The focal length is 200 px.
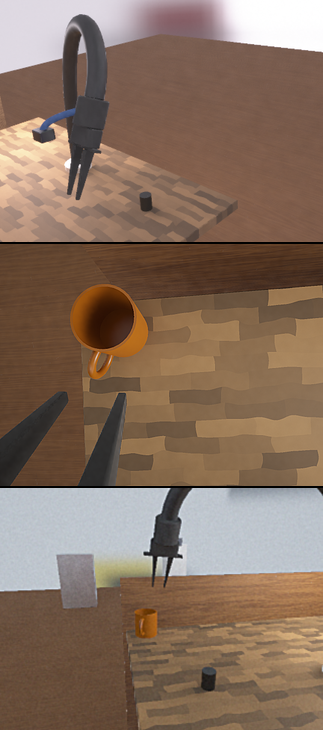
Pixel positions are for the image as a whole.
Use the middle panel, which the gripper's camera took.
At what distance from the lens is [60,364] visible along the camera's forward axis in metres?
1.007

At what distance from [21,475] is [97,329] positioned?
109.7cm

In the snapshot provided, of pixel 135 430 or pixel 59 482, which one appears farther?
pixel 59 482

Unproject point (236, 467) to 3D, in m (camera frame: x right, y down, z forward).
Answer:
(0.110, 0.151, 0.298)

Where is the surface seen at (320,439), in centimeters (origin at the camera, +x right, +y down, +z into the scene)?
(22.8, 10.7, 28.9)

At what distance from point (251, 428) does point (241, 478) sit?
7.5 centimetres

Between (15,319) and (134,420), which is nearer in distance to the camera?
(134,420)

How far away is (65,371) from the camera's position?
1003mm

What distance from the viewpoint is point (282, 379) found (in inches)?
11.67

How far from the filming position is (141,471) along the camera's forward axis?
0.309m

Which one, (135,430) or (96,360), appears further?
(135,430)

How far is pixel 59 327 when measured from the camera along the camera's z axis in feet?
3.327

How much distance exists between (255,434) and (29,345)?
43.50 inches

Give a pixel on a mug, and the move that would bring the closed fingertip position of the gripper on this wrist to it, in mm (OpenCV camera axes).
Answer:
(107, 325), offset (-43, -82, 194)

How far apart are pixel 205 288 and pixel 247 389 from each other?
0.393 m

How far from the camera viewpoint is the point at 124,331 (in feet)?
1.034

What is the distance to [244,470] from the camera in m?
0.296

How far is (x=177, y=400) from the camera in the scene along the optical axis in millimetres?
308
